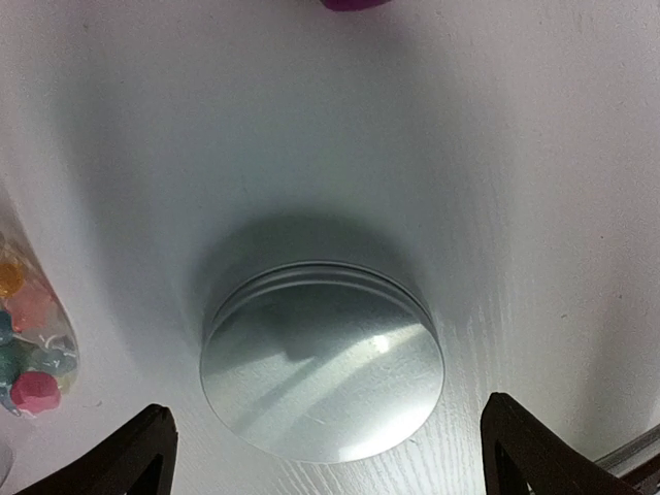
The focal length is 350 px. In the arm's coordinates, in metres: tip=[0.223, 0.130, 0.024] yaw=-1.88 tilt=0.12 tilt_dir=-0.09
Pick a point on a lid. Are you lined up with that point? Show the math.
Lid: pixel (324, 370)
Where the gripper would land: (321, 387)
Gap right in the image ~ 0.002 m
Gap up in the image ~ 0.008 m
Image right, in the arm's axes = (cos(yaw), sin(yaw)) = (cos(-1.88), sin(-1.88)) = (-0.304, -0.953)
Image up, in the arm's axes = (-sin(yaw), cos(yaw)) = (0.953, -0.304)
Move = gap right * image right + gap up * image up = 0.002 * (-0.304, -0.953) + 0.008 * (0.953, -0.304) = (0.007, -0.004) m
Goal = tip + move = (0.223, 0.130) + (0.007, -0.004) = (0.230, 0.126) m
Distance to move = sqrt(0.007**2 + (-0.004)**2) = 0.008 m
Lined up (within 0.02 m)? 0.008 < 0.02, so yes
